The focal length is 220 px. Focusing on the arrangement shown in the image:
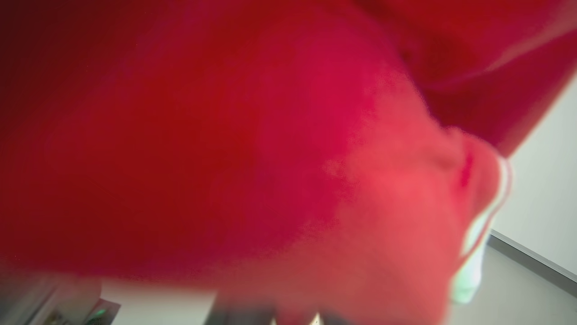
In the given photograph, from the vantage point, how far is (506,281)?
580 millimetres

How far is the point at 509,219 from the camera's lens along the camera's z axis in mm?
577

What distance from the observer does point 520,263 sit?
604 millimetres

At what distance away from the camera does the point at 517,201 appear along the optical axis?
0.55 metres

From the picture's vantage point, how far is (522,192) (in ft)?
1.75

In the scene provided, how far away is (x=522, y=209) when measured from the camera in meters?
0.55

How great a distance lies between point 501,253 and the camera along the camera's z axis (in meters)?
0.64
